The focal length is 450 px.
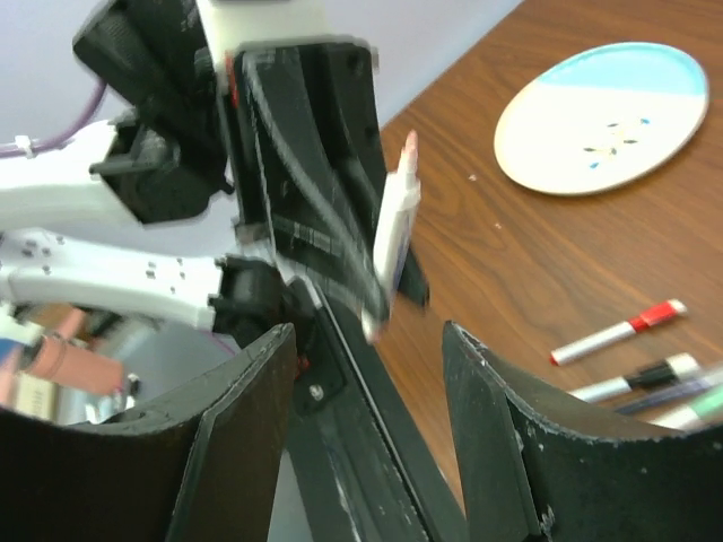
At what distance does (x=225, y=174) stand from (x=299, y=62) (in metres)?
0.144

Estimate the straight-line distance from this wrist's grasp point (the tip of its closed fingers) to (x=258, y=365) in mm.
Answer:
53

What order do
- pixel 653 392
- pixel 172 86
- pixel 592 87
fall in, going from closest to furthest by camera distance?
pixel 172 86
pixel 653 392
pixel 592 87

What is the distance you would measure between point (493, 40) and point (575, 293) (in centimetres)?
44.8

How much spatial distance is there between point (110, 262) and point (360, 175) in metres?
0.341

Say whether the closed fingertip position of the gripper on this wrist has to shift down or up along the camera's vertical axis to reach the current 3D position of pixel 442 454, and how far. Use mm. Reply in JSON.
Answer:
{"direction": "down", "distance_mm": 146}

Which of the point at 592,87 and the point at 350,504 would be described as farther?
the point at 592,87

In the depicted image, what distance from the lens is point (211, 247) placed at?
0.768 m

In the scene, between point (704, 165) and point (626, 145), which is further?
point (626, 145)

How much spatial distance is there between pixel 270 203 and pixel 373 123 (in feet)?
0.203

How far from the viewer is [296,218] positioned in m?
0.218

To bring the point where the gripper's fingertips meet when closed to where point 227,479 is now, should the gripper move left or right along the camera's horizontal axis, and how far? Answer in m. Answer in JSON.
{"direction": "left", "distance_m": 0.025}

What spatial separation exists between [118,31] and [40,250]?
0.276m

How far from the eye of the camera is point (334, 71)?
0.636 feet

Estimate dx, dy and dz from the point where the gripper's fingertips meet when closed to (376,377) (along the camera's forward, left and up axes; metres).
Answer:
(0.342, -0.008, -0.092)

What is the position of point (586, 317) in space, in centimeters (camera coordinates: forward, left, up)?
(39.6, -19.4, -3.6)

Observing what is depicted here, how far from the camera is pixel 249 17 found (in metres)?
0.189

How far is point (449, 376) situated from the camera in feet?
0.427

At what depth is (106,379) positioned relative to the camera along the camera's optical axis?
2.453ft

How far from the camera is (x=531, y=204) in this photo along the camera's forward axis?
0.484 meters

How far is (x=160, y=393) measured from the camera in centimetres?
68.6

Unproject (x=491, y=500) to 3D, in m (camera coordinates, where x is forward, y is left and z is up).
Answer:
(0.084, -0.023, -0.043)

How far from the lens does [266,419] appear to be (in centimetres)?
10.7

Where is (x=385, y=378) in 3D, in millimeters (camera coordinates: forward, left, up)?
(484, -17, -110)

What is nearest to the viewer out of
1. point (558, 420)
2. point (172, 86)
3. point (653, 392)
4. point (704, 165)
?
point (558, 420)

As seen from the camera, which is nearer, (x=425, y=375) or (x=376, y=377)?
(x=425, y=375)

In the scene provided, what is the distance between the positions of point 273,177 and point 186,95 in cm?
9.3
